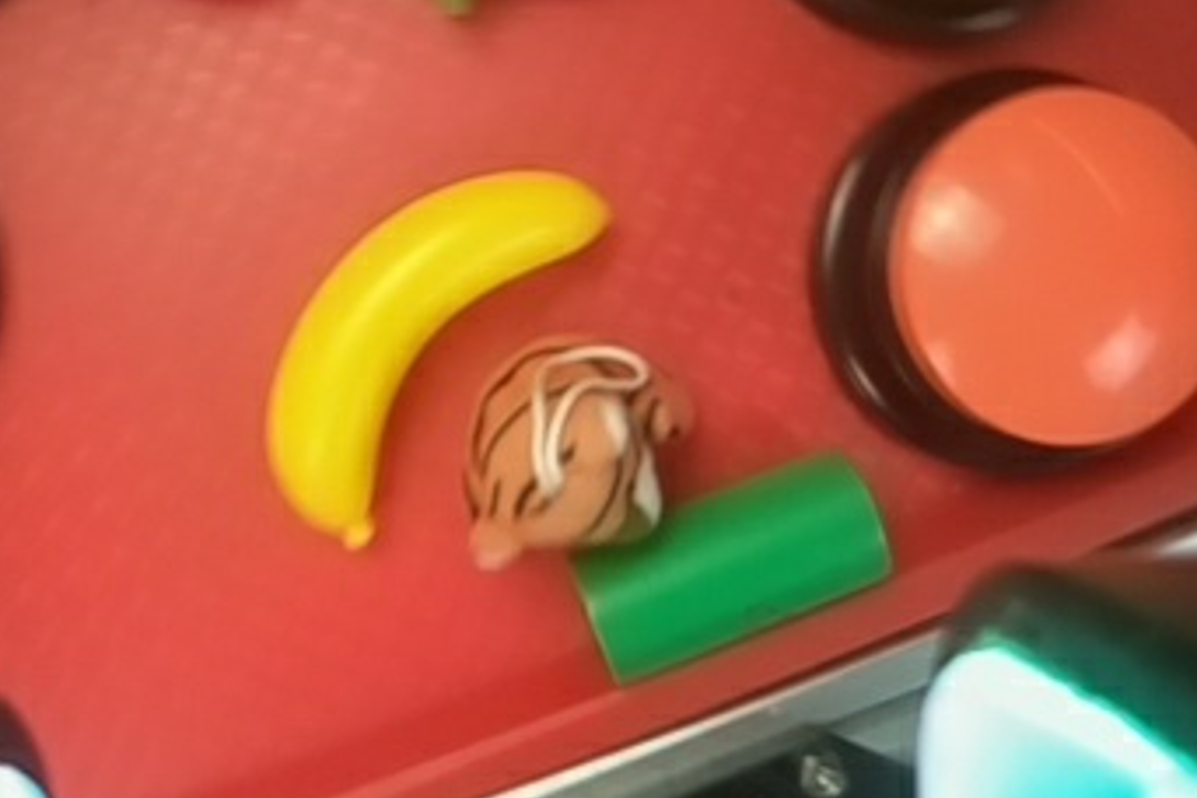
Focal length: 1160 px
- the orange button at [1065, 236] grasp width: 7.0 cm
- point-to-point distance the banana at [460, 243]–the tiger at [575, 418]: 4.8 cm
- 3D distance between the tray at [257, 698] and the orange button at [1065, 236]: 19.2 cm
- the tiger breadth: 3.4 cm
